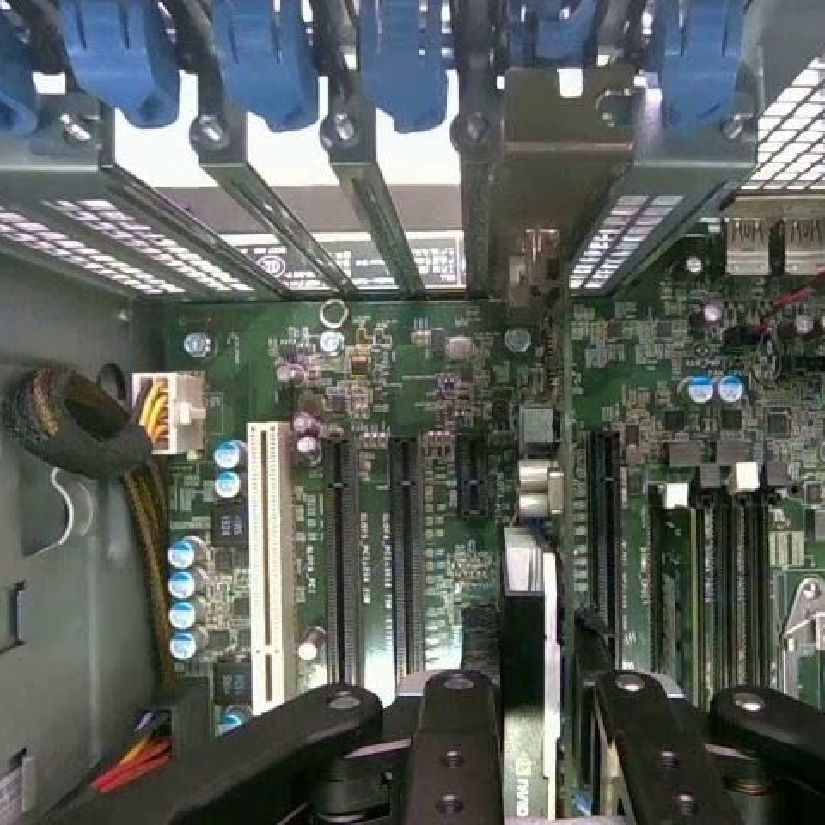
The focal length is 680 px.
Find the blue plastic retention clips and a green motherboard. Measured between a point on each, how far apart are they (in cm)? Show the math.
Blue plastic retention clips: pixel (408, 59), depth ≈ 9.4 cm
Green motherboard: pixel (418, 447), depth ≈ 21.3 cm
Gap in the image plane ≈ 6.0 cm
Depth gap = 21.3 − 9.4 = 11.9 cm
Straight-line distance = √(gap in the image plane² + depth gap²) = √(6.0² + 11.9²) = 13.3 cm
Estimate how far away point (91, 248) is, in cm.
14.8
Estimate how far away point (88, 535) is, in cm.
18.1
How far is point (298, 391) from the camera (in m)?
0.212
